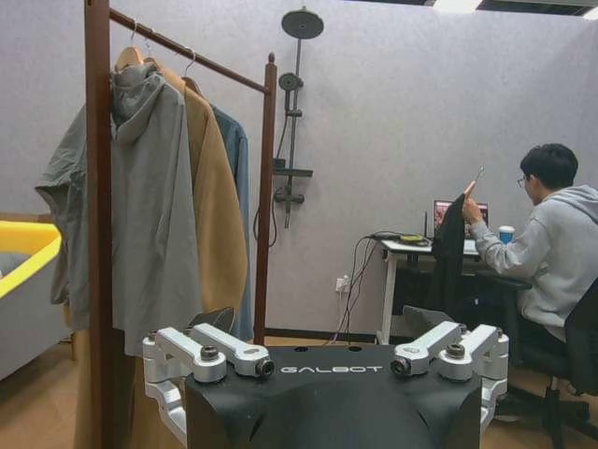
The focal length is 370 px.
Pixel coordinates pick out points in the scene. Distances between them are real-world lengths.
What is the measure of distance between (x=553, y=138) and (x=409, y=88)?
99.3 cm

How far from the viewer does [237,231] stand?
2.984ft

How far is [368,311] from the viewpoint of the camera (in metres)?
2.500

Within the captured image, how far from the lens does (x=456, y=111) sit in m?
2.357

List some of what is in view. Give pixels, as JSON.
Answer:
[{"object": "garment", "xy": [234, 158]}]

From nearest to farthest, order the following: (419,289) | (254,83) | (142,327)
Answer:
1. (142,327)
2. (254,83)
3. (419,289)

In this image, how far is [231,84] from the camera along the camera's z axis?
2.332m

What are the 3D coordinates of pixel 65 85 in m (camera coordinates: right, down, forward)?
(-1.545, -0.946, 2.388)

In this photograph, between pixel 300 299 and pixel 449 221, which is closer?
pixel 449 221

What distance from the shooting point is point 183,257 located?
0.800 metres

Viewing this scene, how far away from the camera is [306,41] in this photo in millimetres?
2315

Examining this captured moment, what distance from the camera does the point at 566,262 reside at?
4.517ft

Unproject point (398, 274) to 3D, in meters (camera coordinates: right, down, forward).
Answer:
(0.600, 0.276, 2.272)

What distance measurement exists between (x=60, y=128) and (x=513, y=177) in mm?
2991

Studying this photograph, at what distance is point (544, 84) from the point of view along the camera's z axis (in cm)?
233.1

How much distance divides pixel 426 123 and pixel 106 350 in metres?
2.188

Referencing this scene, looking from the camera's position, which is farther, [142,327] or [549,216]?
[549,216]

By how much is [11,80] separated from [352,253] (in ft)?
8.246
